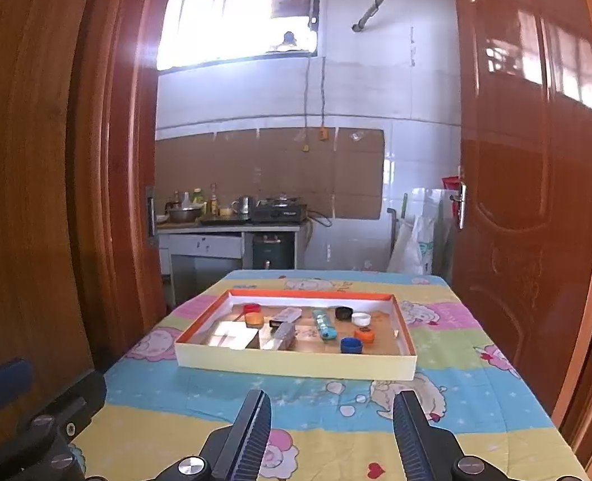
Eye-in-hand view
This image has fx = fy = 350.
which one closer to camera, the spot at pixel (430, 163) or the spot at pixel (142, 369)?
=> the spot at pixel (142, 369)
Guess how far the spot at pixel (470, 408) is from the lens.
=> 0.30 metres
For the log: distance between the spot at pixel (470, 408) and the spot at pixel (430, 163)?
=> 2.31 metres
